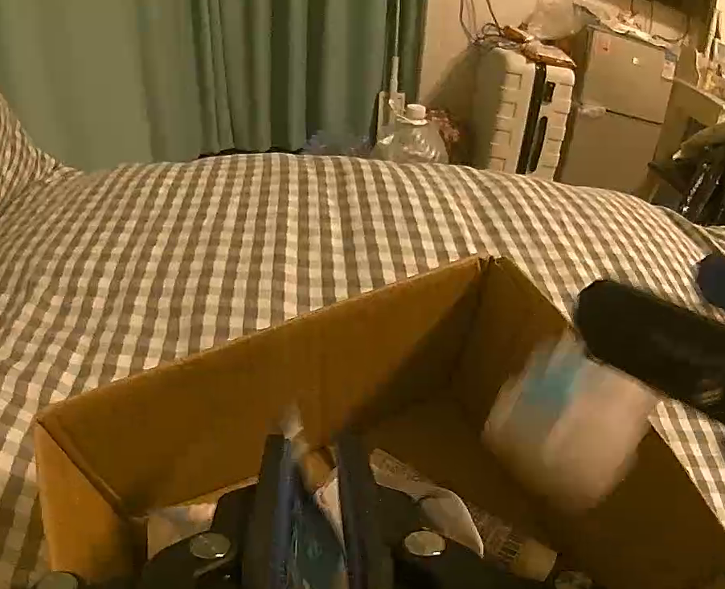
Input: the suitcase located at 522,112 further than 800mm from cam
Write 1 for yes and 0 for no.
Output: 1
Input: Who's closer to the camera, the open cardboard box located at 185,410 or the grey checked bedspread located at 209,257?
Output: the open cardboard box
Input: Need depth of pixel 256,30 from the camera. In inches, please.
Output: 71.7in
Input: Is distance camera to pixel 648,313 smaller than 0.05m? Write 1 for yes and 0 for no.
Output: 0
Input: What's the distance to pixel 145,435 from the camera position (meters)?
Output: 0.184m
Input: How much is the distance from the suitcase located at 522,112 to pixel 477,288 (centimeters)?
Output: 157.0cm
